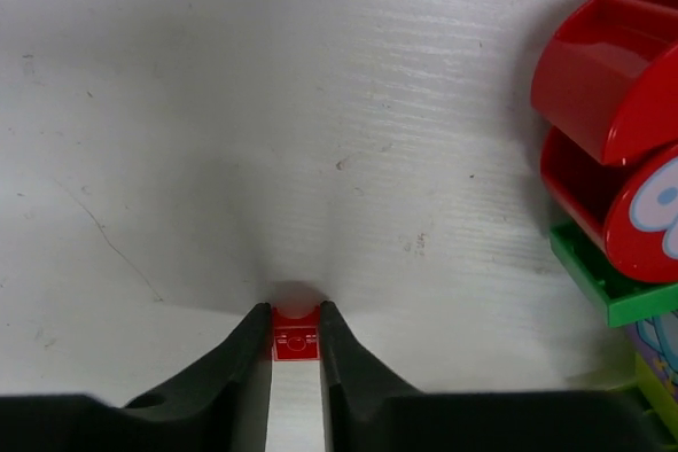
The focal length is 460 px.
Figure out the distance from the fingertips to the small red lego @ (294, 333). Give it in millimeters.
roughly 7 mm
